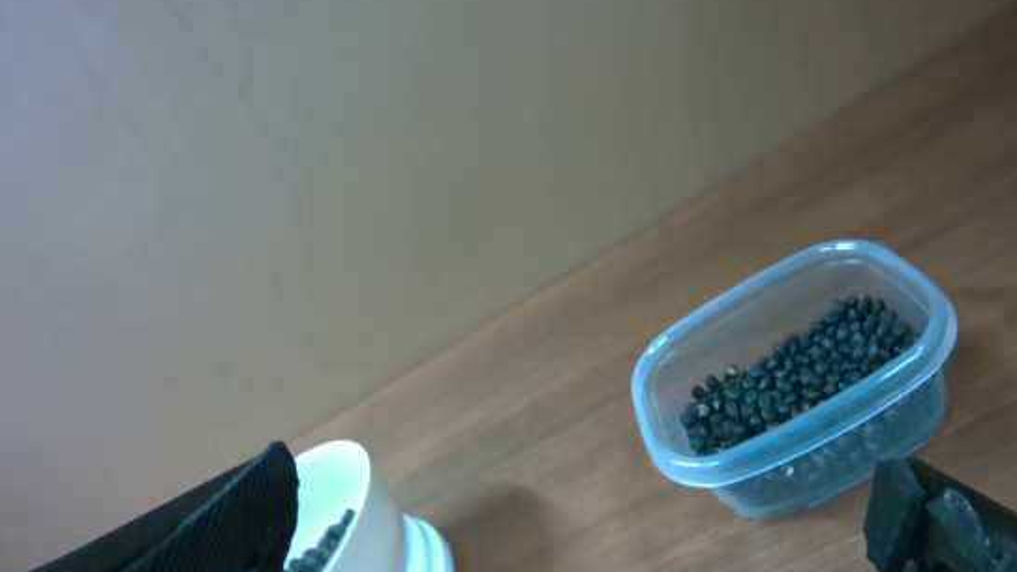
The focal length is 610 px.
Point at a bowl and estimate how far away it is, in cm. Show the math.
Position in the image: (792, 467)
Edge pixels: (655, 462), (947, 300)
Span in pixels = √((947 − 655)² + (462 − 300)²) = 334 px
Real span ≈ 15.3 cm
Depth = focal length × real span ÷ span in pixels = 610 × 15.3 ÷ 334 = 27.9 cm
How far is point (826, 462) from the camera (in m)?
0.289
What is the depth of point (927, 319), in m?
0.283
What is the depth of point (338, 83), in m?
0.558
